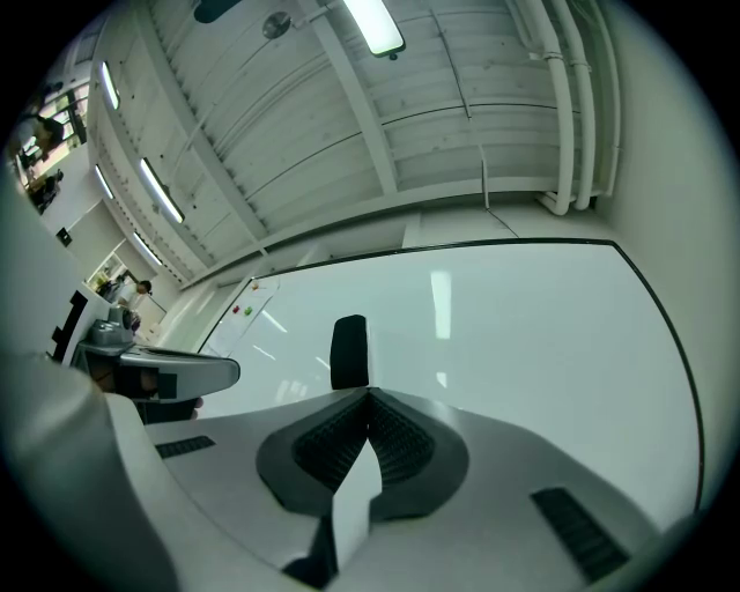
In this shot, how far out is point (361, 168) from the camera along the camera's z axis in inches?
48.19

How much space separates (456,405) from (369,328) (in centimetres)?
17.1

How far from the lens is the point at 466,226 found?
0.98 m

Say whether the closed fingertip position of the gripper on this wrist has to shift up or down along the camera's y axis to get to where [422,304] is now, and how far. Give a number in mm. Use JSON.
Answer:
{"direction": "up", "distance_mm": 43}

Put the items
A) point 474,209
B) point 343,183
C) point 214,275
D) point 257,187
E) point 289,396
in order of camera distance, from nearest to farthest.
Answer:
point 289,396 → point 474,209 → point 343,183 → point 257,187 → point 214,275

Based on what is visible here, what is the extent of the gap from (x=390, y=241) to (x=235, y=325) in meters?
1.19

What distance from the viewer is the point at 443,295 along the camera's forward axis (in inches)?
11.15

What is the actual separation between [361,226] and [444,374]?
142.2 centimetres

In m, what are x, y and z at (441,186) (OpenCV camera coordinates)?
(0.494, -0.779, 1.040)

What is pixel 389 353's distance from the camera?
0.816 feet

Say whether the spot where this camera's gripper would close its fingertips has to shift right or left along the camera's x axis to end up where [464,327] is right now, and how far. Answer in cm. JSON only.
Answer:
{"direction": "right", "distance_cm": 14.3}

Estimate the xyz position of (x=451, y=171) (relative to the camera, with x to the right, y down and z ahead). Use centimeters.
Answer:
(62.3, -97.2, 108.8)

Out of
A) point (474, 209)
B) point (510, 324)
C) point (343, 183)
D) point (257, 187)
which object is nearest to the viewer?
point (510, 324)

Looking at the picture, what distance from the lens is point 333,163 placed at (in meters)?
1.24

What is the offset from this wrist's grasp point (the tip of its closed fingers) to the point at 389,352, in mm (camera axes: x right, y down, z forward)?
(35, 26, 144)

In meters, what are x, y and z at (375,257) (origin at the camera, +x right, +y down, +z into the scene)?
(0.013, -0.105, 0.431)

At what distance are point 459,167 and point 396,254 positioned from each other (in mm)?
1252

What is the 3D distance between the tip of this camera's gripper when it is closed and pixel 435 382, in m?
0.14

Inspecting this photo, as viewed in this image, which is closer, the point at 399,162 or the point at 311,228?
the point at 399,162

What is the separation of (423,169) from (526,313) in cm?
139.4

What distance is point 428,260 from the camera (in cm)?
35.5

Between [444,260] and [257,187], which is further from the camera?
[257,187]

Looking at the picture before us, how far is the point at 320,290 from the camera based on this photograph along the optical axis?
416 mm

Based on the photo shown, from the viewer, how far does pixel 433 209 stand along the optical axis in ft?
4.20

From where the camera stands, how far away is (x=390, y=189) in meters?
1.15

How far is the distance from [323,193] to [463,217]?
1.23 meters

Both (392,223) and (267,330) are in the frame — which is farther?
(392,223)
